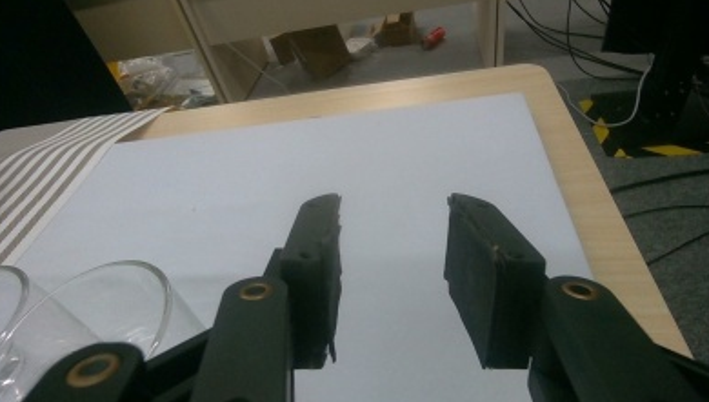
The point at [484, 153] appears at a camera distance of 309 millimetres.
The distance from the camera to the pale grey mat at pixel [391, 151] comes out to 335 millimetres.
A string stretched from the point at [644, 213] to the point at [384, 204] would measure 1038 millimetres.
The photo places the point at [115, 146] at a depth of 446 millimetres.
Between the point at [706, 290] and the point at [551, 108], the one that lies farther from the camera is the point at [706, 290].
